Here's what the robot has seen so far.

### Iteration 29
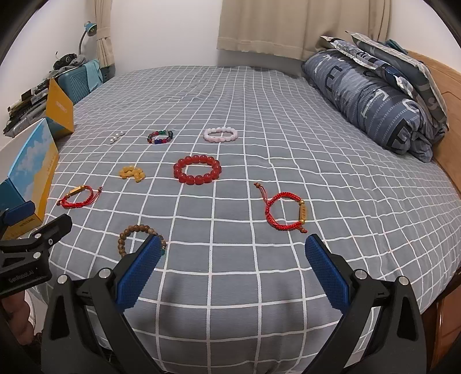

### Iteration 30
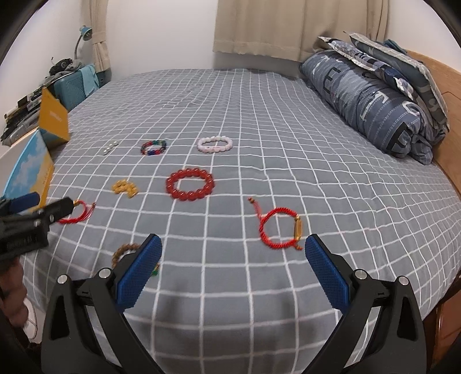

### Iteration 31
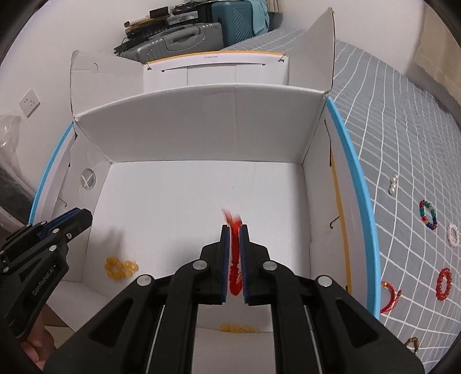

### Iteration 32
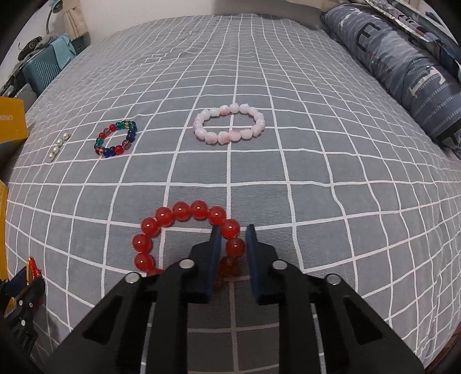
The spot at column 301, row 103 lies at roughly 22.5 centimetres from the camera.
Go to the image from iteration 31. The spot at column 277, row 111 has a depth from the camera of 17.1 centimetres.
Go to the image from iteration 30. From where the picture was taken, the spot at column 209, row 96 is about 70.2 centimetres away.
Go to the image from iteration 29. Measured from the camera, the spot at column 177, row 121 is 44.3 centimetres away.
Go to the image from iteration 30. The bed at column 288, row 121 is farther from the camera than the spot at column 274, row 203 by 28.4 centimetres.
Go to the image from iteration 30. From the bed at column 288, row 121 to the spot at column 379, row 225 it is 43.4 centimetres.
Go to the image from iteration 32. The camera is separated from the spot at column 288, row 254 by 11.6 centimetres.
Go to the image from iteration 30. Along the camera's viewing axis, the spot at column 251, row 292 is 16.7 centimetres out.
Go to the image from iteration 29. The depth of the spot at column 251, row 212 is 23.8 centimetres.
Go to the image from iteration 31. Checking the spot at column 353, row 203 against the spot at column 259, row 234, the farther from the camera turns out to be the spot at column 259, row 234.
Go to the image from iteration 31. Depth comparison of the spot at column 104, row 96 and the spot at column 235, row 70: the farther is the spot at column 235, row 70.
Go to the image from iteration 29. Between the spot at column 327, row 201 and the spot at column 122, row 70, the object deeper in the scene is the spot at column 122, row 70.
